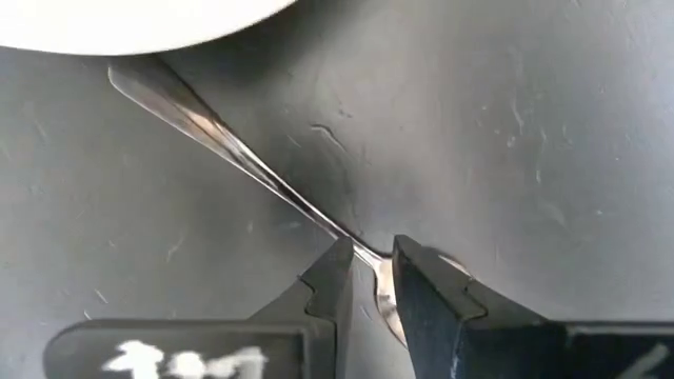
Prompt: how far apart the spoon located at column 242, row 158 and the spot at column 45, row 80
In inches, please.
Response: Straight line: 3.2 inches.

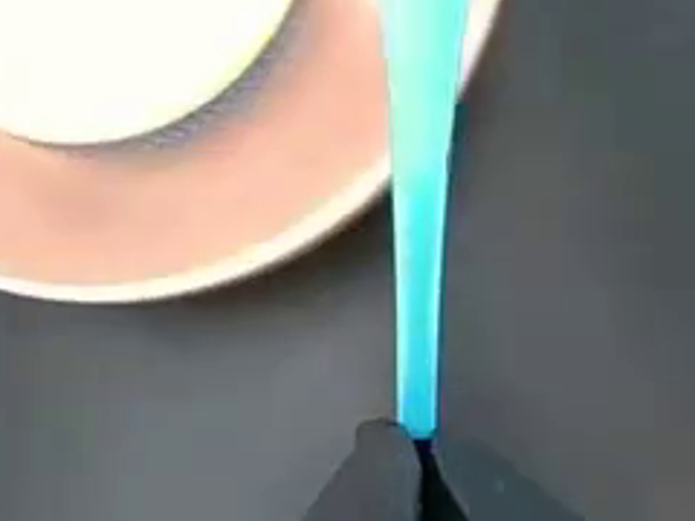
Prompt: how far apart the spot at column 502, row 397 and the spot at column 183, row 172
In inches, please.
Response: Straight line: 4.7 inches.

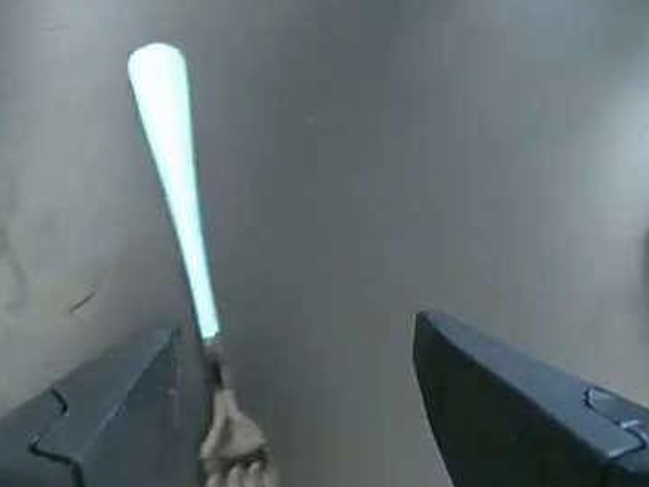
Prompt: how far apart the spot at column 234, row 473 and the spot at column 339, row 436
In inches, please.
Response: Straight line: 1.4 inches.

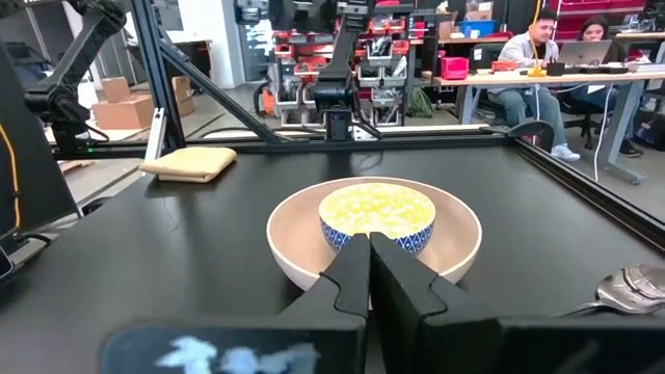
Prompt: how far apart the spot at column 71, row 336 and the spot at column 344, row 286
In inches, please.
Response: Straight line: 13.2 inches.

